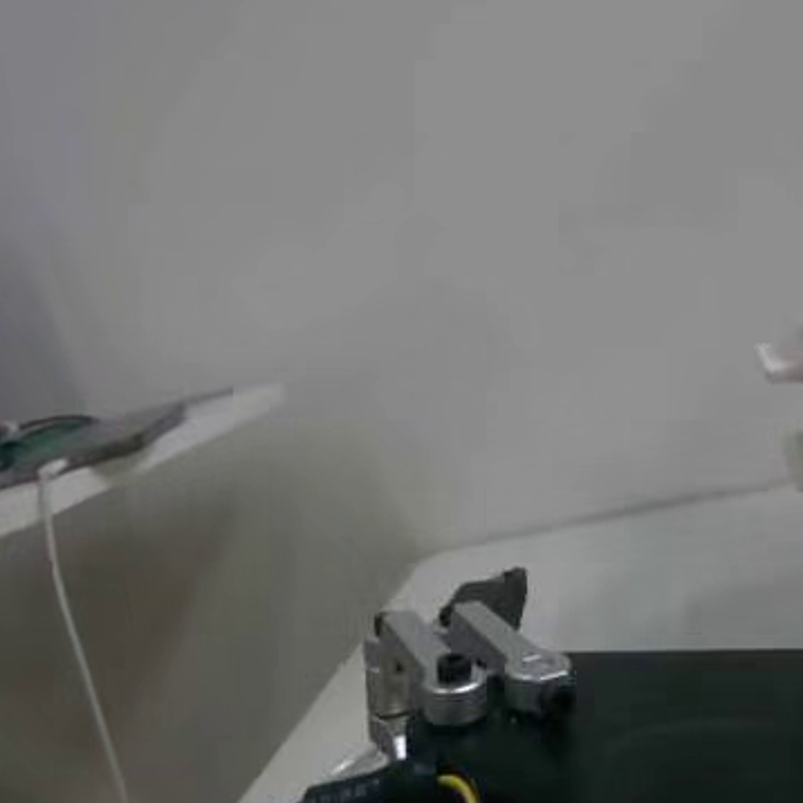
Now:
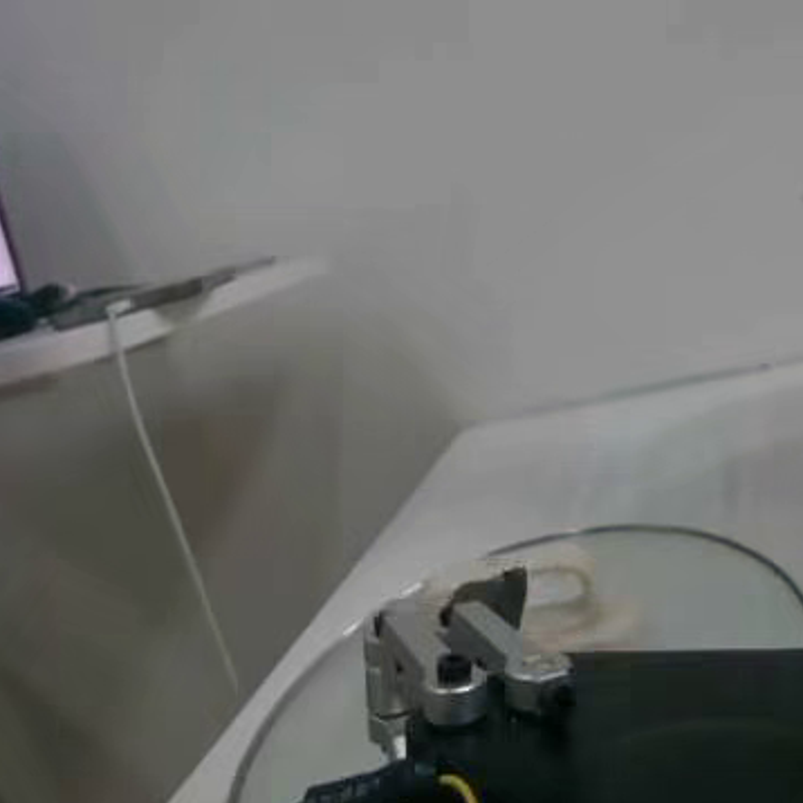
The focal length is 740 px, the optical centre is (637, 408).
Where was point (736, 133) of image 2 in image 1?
[696, 265]
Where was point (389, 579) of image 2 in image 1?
[333, 741]
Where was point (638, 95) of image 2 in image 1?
[599, 228]
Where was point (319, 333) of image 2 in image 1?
[276, 457]
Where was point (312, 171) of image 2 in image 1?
[274, 298]
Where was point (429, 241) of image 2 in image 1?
[391, 366]
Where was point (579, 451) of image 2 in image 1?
[539, 586]
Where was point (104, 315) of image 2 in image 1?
[36, 476]
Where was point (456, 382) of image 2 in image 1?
[416, 506]
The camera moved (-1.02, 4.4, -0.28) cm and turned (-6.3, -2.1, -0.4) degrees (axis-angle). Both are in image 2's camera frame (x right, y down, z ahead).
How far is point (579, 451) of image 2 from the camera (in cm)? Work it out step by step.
Same point in image 1: (539, 586)
Lens distortion: small
With the camera's turn undone = (539, 586) rotated by (6.3, 2.1, 0.4) degrees = (567, 501)
Disparity in y = 501 − 451 = 50 px
Pixels from centre = 501 − 408 = 93 px
Depth = (focal length × move down − pixels from centre × move ahead) / disparity = (740 × 4.4 − 93 × (-0.28)) / 50 = (3256 − (-26.04)) / 50 = 3282.04 / 50 = 65.6 cm
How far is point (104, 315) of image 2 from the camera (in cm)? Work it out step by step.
Same point in image 1: (36, 476)
Lens distortion: too large to triangulate
Estimated depth ≈ 42.4 cm
